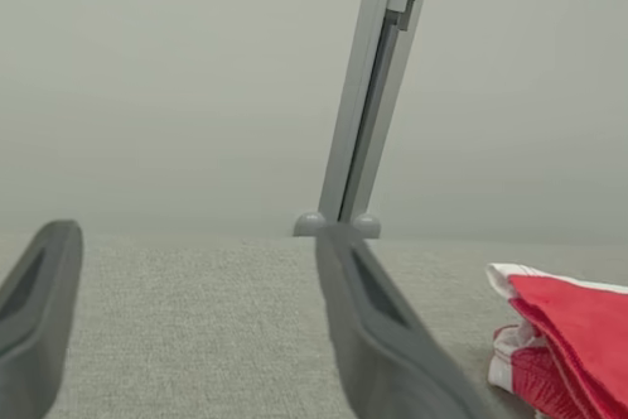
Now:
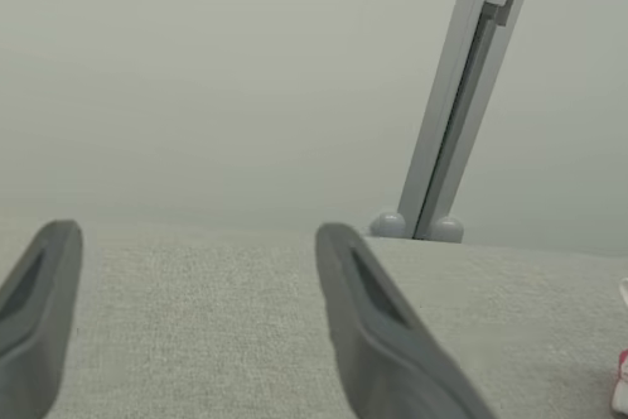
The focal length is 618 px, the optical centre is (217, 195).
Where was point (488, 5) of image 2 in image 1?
[390, 12]
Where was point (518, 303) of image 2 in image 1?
[414, 291]
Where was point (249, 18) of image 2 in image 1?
[163, 30]
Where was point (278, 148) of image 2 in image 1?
[200, 155]
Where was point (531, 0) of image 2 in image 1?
[428, 5]
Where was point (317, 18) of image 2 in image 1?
[229, 28]
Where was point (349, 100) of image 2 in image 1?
[266, 106]
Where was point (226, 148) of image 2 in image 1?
[149, 157]
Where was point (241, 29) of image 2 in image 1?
[157, 41]
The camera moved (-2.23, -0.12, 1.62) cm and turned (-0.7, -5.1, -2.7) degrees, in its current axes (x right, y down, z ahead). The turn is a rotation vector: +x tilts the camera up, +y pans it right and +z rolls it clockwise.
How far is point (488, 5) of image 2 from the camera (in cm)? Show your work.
Same point in image 1: (390, 12)
Lens distortion: small
With the camera's turn undone = (390, 12) rotated by (0.7, 5.1, 2.7) degrees = (461, 8)
Shift in x = 461 − 488 = -27 px
Pixels from centre = 461 − 217 = 244 px
Depth = (focal length × move right − pixels from centre × move ahead) ÷ shift = (618 × (-2.23) − 244 × 1.62) ÷ (-27) = (-1378.14 − 395.28) ÷ (-27) = -1773.42 ÷ (-27) = 65.7 cm
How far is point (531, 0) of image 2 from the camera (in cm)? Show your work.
Same point in image 1: (428, 5)
Lens distortion: small
With the camera's turn undone = (428, 5) rotated by (0.7, 5.1, 2.7) degrees = (502, 2)
Shift in x = 502 − 531 = -29 px
Pixels from centre = 502 − 217 = 285 px
Depth = (focal length × move right − pixels from centre × move ahead) ÷ shift = (618 × (-2.23) − 285 × 1.62) ÷ (-29) = (-1378.14 − 461.7) ÷ (-29) = -1839.84 ÷ (-29) = 63.4 cm
